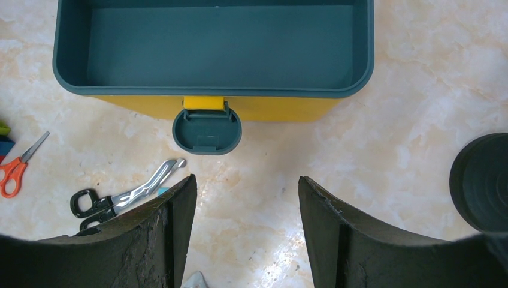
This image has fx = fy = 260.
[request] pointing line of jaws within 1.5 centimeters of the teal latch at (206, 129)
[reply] no
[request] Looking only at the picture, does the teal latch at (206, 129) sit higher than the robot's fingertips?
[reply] yes
